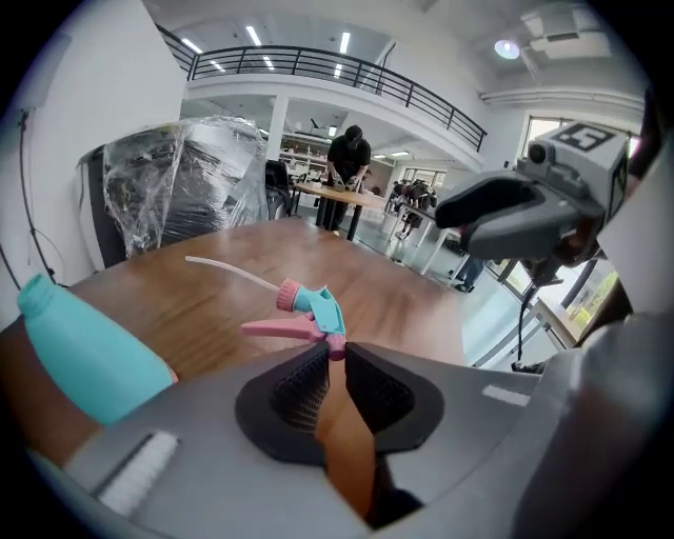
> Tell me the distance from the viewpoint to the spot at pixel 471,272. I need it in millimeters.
Roughly 2136 mm.
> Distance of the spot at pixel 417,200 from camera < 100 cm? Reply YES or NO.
NO.
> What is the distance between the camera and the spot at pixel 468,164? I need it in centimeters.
Approximately 308.6 cm.
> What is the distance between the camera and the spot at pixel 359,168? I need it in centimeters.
About 175.9 cm from the camera.
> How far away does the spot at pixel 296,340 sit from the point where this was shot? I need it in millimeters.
Roughly 182 mm from the viewpoint.
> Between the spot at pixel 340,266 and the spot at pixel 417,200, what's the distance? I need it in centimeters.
About 311.8 cm.
